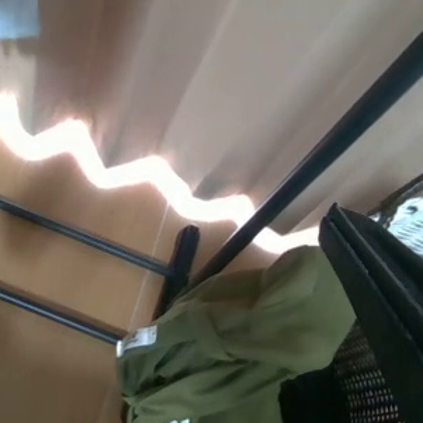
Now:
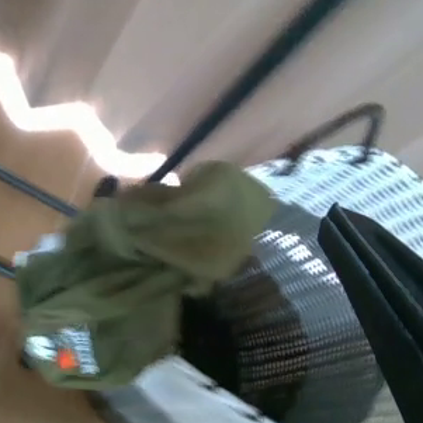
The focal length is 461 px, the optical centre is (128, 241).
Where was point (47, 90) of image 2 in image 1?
[120, 149]
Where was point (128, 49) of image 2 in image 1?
[197, 107]
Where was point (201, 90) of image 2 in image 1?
[275, 134]
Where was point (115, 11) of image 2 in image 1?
[182, 75]
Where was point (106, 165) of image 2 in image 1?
[185, 212]
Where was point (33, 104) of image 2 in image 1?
[108, 164]
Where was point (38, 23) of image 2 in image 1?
[108, 94]
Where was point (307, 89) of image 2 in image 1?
[389, 121]
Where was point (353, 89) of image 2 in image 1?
out of view
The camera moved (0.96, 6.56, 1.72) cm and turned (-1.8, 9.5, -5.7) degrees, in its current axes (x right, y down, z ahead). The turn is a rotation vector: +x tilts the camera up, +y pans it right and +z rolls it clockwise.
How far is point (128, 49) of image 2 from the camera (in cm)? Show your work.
Match in image 1: (197, 107)
Lens distortion: small
With the camera's turn undone = (197, 107) rotated by (1.8, -9.5, 5.7) degrees = (134, 97)
Parallax in y = 97 - 49 = 48 px
Pixels from centre = 97 - 241 = -144 px
Depth = (focal length * move down - pixels from centre * move ahead) / parallax = (461 * 6.56 - (-144) * 1.72) / 48 = (3024.16 - (-247.68)) / 48 = 3271.84 / 48 = 68.2 cm
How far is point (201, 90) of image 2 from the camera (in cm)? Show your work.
Match in image 1: (275, 134)
Lens distortion: small
With the camera's turn undone = (275, 134) rotated by (1.8, -9.5, 5.7) degrees = (205, 134)
Parallax in y = 134 - 90 = 44 px
Pixels from centre = 134 - 241 = -107 px
Depth = (focal length * move down - pixels from centre * move ahead) / parallax = (461 * 6.56 - (-107) * 1.72) / 44 = (3024.16 - (-184.04)) / 44 = 3208.2 / 44 = 72.9 cm
